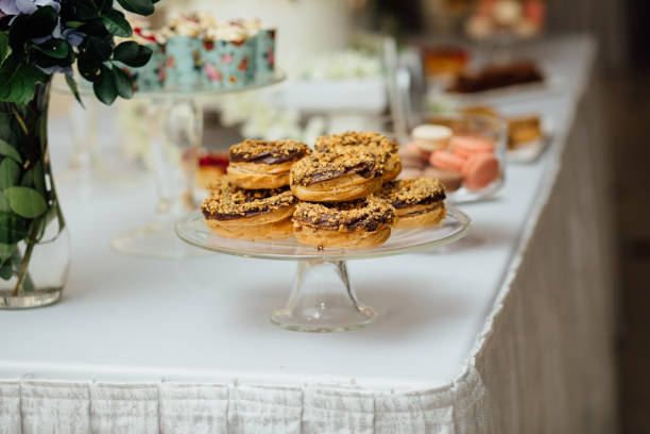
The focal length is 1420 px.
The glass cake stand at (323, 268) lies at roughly 1.3m from the camera.
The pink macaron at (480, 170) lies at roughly 1.6m from the camera.
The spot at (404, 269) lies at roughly 1.5m from the camera.
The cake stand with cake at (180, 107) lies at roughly 1.7m from the camera.
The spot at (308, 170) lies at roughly 1.3m from the camera.
